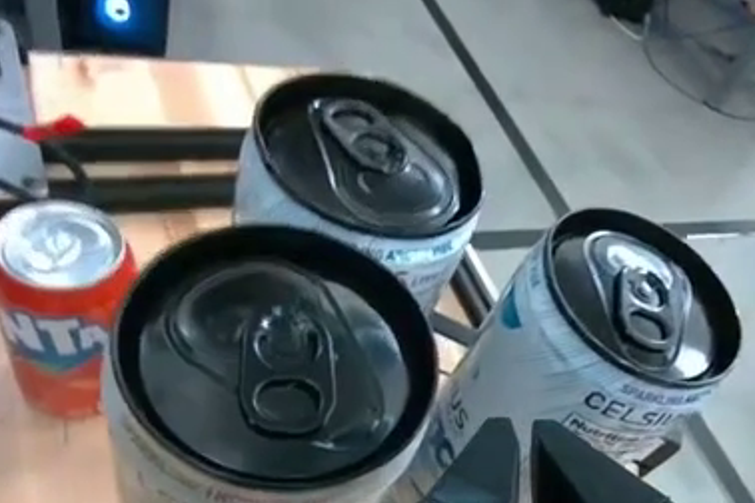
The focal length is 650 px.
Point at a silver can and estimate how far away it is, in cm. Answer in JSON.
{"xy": [268, 380], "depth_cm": 10.5}
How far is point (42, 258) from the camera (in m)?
0.298
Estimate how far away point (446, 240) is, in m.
0.142
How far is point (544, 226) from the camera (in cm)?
196.3
